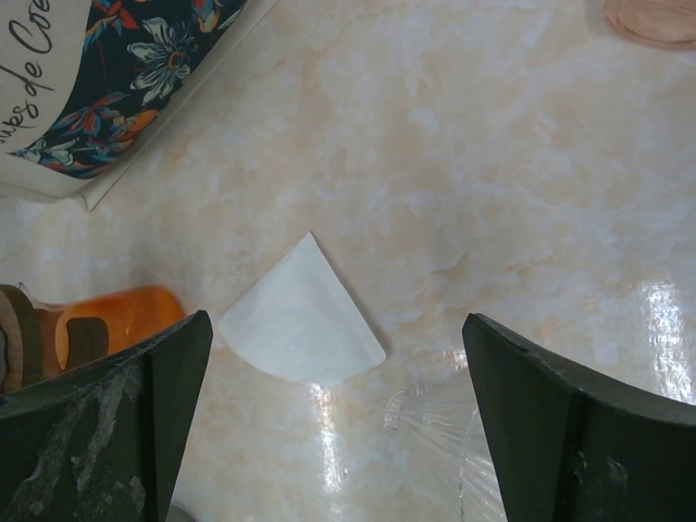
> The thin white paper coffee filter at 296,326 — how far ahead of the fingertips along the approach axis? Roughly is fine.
~10 cm
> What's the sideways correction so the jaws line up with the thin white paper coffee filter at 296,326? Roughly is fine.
left 4 cm
